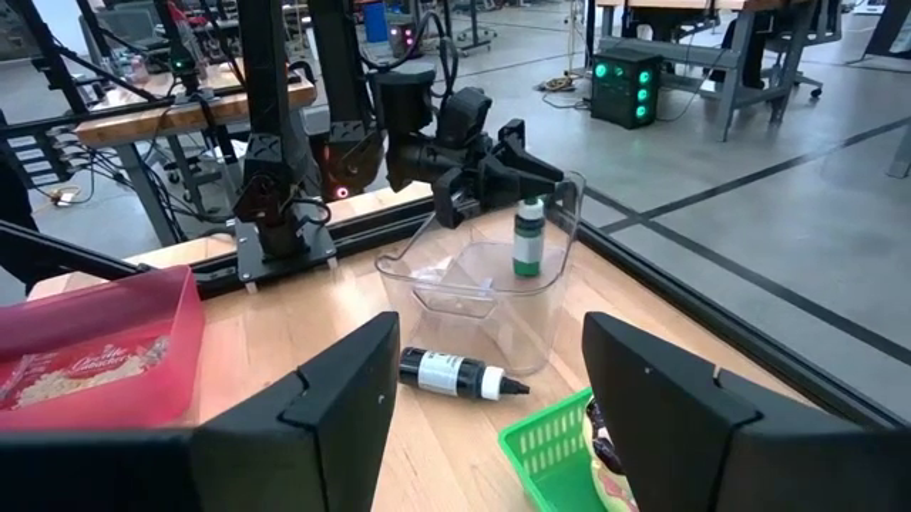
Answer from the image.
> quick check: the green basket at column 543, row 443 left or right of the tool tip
right
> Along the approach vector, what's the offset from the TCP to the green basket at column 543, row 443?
17.0 cm
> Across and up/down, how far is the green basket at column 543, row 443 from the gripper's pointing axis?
5.4 cm to the right and 19.2 cm down
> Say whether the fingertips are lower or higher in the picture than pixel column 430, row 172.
lower
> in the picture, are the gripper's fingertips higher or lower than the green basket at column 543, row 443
higher
